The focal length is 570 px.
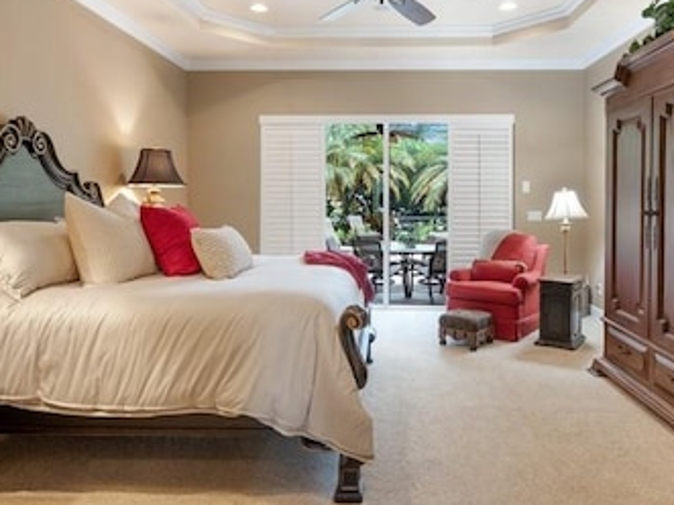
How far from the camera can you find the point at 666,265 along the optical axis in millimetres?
3136

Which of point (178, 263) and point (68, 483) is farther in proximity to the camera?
point (178, 263)

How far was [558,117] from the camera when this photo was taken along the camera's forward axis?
6.23 metres

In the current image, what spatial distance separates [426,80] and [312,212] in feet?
6.61

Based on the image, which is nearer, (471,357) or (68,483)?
(68,483)

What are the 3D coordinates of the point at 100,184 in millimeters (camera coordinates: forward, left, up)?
(4727, 1893, 569)

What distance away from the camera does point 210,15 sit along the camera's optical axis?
522 centimetres

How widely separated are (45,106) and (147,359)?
232cm

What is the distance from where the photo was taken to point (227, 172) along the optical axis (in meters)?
6.66

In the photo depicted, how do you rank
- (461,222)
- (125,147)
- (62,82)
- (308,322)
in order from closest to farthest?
(308,322)
(62,82)
(125,147)
(461,222)

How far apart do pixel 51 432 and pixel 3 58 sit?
2.24 m

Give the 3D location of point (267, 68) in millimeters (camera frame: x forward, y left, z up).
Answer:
(6440, 774, 2126)

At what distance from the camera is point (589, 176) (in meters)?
6.13

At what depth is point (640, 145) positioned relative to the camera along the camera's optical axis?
343 centimetres

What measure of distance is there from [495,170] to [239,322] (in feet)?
15.1

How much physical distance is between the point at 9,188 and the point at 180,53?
3226 millimetres

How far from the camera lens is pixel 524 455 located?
2.83m

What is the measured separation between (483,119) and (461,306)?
2.34 metres

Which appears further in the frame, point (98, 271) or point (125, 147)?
point (125, 147)

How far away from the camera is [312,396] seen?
2.48 meters

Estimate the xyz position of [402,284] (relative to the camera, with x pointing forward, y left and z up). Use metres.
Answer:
(7.30, -0.86, -0.39)

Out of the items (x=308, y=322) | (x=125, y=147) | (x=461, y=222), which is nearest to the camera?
(x=308, y=322)

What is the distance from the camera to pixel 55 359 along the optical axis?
8.51 feet
